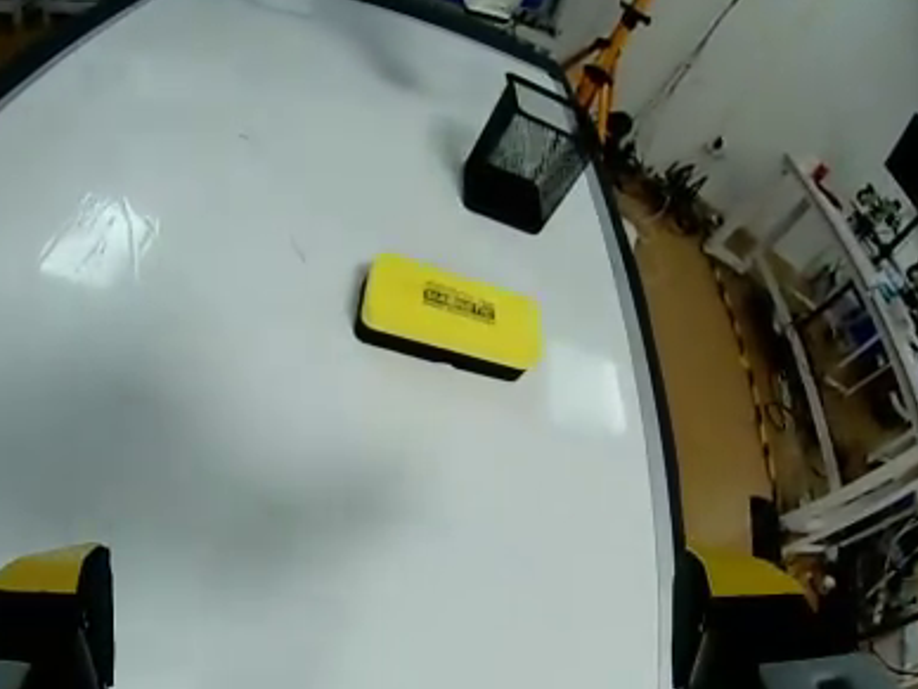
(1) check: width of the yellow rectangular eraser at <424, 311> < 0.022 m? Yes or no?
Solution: no
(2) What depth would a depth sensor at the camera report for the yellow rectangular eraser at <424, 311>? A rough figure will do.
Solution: 0.28 m
